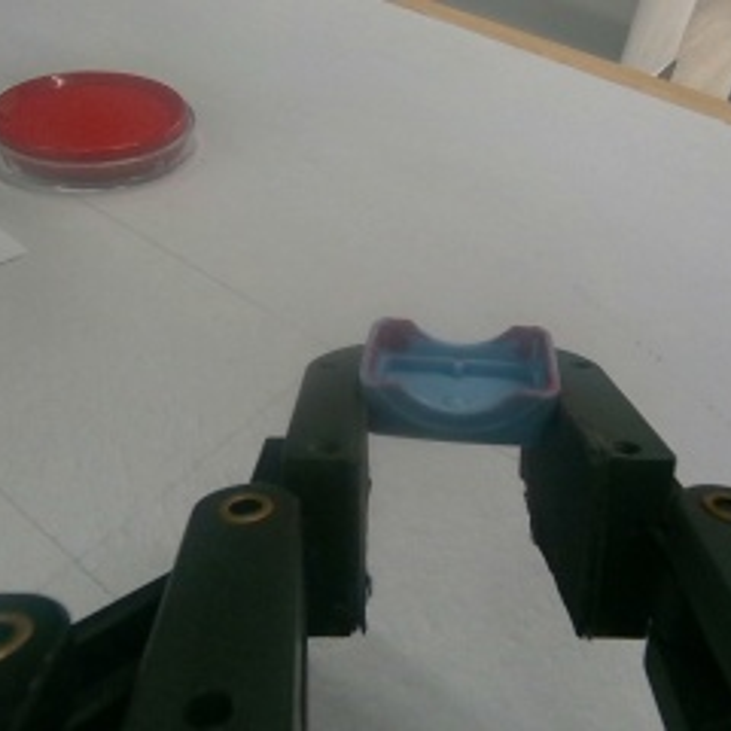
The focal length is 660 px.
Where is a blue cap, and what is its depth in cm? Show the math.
Position in the image: (461, 385)
Edges: (359, 376), (557, 388)
Size in the image = √((557 - 359)² + (388 - 376)²) = 198 px
Real size ≈ 2.4 cm
Distance from the camera = focal length · real size / size in the image = 660 · 2.4 / 198 = 8.0 cm
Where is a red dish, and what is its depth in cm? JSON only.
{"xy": [89, 126], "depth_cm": 26.0}
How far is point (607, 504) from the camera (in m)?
0.07
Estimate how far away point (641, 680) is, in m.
0.14
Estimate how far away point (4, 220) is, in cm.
23.2
